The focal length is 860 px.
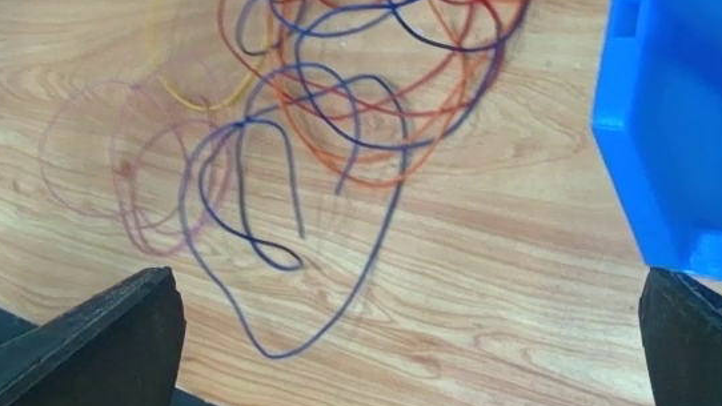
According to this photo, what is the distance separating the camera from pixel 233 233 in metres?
0.483

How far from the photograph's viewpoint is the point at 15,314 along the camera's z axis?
616 millimetres

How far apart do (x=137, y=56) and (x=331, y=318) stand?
238 millimetres

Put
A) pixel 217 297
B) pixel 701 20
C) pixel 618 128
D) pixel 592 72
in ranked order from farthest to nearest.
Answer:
pixel 217 297
pixel 592 72
pixel 701 20
pixel 618 128

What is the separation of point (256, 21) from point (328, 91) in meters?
0.076

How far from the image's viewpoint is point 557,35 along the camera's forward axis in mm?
366

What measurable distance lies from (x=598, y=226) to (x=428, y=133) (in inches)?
3.86

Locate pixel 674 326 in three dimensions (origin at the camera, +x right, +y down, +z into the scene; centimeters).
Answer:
(4.7, 1.9, 12.6)

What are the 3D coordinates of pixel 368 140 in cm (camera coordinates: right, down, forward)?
(0.5, -3.1, 42.7)

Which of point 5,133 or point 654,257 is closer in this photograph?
point 654,257

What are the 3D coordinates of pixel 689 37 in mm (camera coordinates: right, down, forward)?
(98, -49, 249)

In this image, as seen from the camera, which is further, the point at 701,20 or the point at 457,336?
the point at 457,336

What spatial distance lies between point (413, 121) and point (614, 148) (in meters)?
0.185

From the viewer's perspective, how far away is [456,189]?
0.391 metres

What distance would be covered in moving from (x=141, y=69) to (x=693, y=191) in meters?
0.386

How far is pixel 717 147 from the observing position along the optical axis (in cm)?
27.9

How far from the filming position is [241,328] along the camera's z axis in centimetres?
47.0

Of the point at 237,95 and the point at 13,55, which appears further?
the point at 13,55

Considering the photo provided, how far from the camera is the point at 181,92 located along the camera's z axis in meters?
0.526

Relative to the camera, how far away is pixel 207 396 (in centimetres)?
48.1

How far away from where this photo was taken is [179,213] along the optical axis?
1.688 feet

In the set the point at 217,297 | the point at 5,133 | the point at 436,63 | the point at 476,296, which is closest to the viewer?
the point at 476,296

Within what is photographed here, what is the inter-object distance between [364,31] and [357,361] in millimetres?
165
